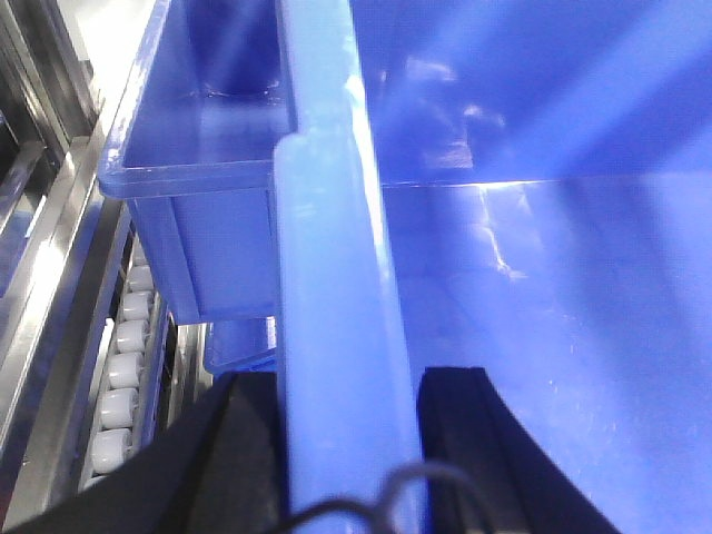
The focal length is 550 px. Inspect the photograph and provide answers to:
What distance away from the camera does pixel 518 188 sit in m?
0.33

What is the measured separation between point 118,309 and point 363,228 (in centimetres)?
51.2

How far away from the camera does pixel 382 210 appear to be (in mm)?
114

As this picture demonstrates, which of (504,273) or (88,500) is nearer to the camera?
(88,500)

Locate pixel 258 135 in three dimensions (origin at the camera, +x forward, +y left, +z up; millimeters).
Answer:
(645, 98, 125)

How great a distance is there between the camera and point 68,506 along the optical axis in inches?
2.63

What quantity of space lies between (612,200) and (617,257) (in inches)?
1.51

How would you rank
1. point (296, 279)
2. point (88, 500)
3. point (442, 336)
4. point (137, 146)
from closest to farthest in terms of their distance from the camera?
point (88, 500) < point (296, 279) < point (442, 336) < point (137, 146)

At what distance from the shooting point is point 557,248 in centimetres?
31.2

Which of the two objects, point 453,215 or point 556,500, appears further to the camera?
point 453,215

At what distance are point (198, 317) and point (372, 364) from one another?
0.42 m

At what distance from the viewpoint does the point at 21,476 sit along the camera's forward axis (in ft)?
1.37

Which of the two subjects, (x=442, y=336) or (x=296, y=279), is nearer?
(x=296, y=279)

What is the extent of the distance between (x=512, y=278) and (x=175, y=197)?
23.7cm

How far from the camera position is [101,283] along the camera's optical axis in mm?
604

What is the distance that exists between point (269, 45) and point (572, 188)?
1.540ft

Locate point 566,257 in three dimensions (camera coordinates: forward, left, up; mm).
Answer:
(309, -126, -9)

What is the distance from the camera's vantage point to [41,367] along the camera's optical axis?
477 mm

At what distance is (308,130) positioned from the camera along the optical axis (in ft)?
0.41

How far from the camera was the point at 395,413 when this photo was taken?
0.290ft

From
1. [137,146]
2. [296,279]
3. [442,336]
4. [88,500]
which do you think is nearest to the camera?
[88,500]

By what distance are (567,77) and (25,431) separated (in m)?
0.46

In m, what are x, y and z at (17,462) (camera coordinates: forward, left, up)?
(0.417, 0.246, -0.167)
